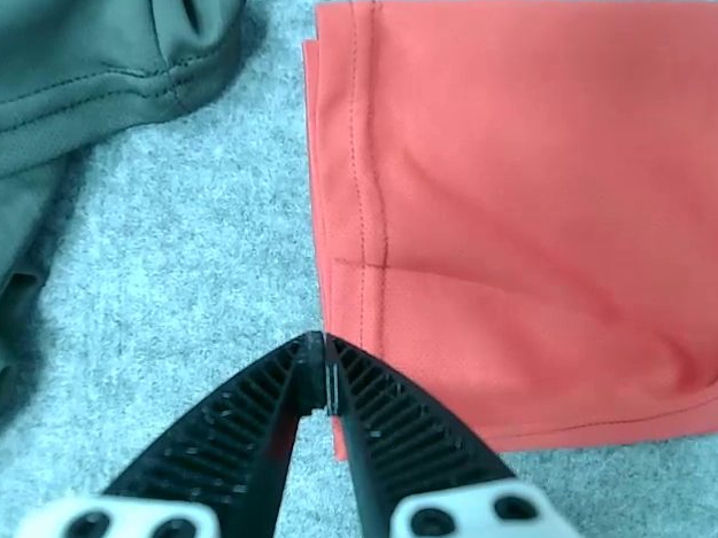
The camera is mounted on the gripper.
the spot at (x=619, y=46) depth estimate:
0.17 m
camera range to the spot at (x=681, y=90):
0.17 m
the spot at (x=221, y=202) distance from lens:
0.18 m
